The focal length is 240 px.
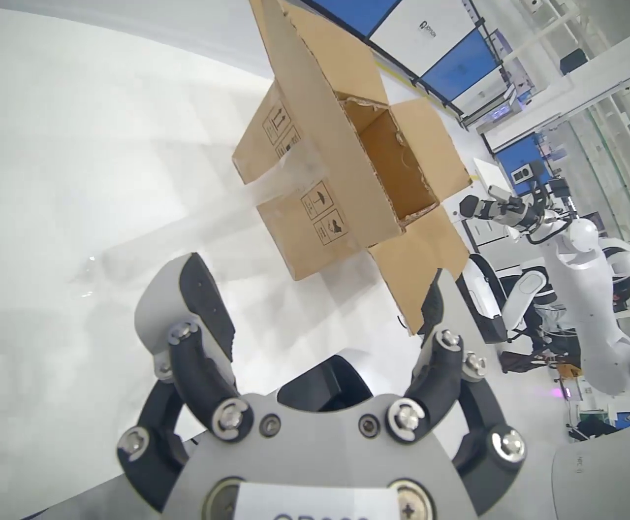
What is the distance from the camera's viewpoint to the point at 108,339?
234 millimetres

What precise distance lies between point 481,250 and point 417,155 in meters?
2.972

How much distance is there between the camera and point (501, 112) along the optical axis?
4.735 meters

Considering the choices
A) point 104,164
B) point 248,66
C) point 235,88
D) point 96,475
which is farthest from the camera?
point 248,66

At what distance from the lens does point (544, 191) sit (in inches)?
19.07

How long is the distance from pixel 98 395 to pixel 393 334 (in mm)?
1428

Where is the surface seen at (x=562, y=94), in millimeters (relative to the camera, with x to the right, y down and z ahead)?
(4717, -3250, 4044)

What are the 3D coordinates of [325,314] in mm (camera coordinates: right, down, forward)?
(9, 97, 420)

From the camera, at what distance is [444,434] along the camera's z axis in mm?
1433

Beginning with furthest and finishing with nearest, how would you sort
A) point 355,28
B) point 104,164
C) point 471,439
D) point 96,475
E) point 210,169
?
point 355,28, point 210,169, point 104,164, point 96,475, point 471,439

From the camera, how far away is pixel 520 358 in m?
2.221

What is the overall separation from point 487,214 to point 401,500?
0.645 metres

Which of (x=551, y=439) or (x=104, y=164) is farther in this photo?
(x=551, y=439)

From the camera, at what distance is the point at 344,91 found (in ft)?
1.244

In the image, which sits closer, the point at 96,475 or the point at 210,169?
the point at 96,475

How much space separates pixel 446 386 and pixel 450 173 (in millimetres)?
524

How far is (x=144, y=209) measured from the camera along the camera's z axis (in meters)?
0.293

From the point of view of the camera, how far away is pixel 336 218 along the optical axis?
0.280 meters

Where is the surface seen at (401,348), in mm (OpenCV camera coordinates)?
(495, 546, 1439)

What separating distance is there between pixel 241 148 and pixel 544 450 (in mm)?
4094

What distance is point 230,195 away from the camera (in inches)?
14.77

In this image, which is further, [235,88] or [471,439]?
[235,88]

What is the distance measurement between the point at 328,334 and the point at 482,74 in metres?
5.284
